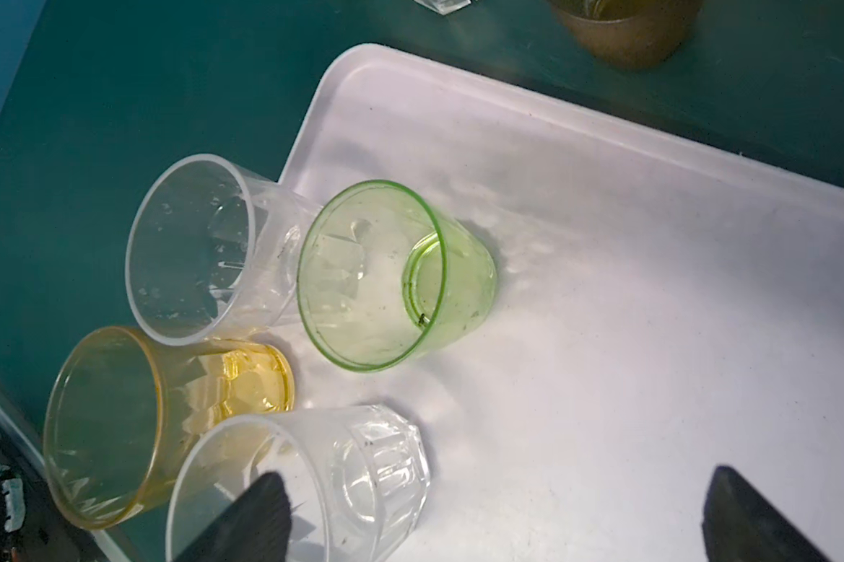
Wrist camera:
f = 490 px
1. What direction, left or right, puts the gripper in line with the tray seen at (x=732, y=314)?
Right
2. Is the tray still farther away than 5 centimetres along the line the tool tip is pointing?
Yes
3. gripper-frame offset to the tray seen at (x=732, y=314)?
11.0 centimetres right, then 4.0 centimetres down, then 11.7 centimetres forward
